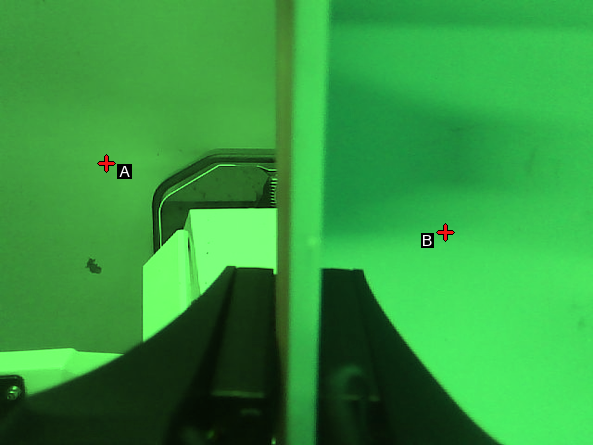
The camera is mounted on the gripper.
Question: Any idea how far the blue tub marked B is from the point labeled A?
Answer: 93.5 centimeters.

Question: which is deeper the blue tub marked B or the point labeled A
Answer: The point labeled A.

